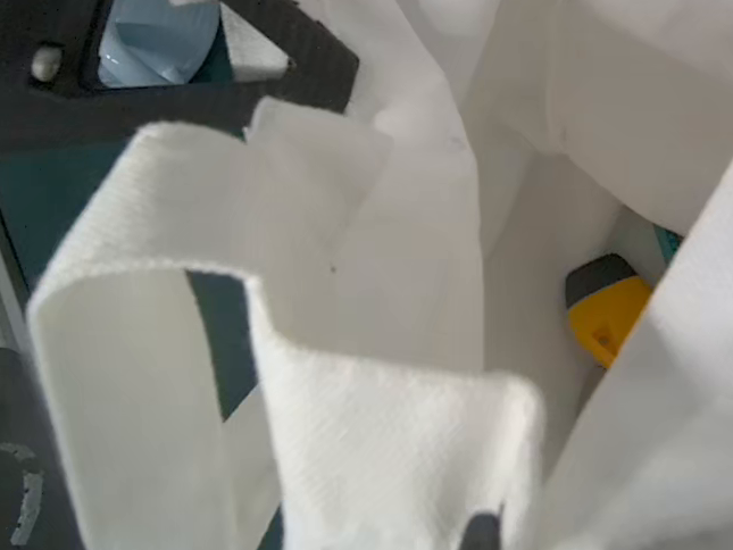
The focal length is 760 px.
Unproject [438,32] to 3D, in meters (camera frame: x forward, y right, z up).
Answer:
(0.197, 0.020, 0.061)

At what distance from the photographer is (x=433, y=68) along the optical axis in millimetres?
195

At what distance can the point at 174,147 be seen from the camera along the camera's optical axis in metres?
0.14

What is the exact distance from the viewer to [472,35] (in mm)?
200

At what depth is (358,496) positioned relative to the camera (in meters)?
0.11

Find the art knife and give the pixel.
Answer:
[607,313]

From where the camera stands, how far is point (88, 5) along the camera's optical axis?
0.15 meters

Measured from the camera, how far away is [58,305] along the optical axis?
0.14m

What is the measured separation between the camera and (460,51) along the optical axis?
7.92 inches

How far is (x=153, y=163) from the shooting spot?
14.0cm

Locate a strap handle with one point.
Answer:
(160, 358)
